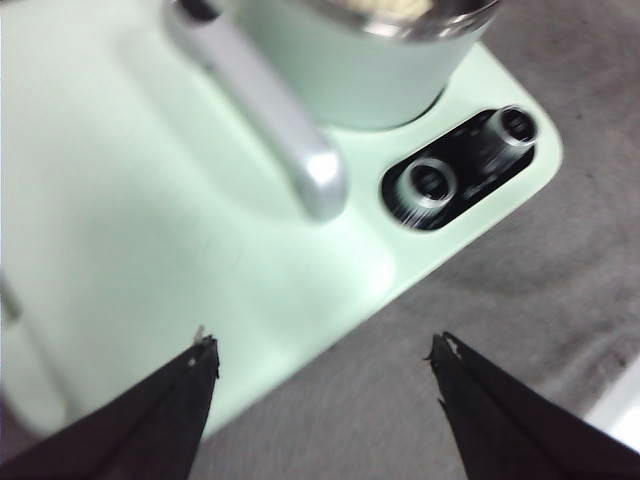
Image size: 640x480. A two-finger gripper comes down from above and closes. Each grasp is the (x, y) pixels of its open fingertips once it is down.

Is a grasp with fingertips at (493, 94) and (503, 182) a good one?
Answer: Yes

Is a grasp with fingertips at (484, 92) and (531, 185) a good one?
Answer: Yes

